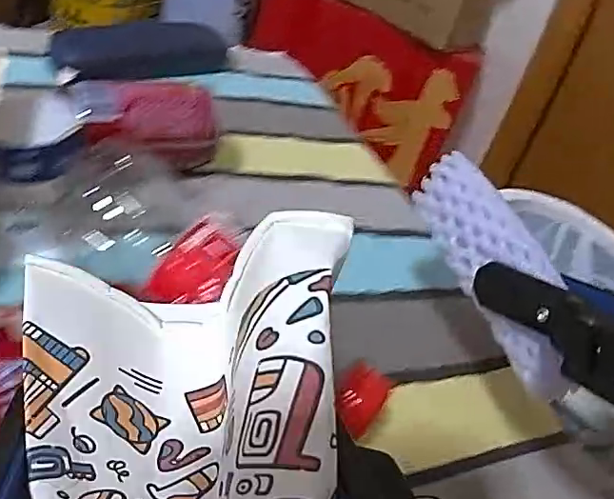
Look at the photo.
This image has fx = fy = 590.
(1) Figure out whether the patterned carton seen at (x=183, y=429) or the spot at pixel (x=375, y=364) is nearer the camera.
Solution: the patterned carton seen at (x=183, y=429)
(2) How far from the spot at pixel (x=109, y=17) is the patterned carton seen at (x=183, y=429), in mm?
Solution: about 1083 mm
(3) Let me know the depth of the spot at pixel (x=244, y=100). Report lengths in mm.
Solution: about 426 mm
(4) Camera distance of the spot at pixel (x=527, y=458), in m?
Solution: about 0.254 m
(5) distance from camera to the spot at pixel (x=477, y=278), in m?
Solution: about 0.226 m
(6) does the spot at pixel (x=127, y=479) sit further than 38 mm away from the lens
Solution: yes
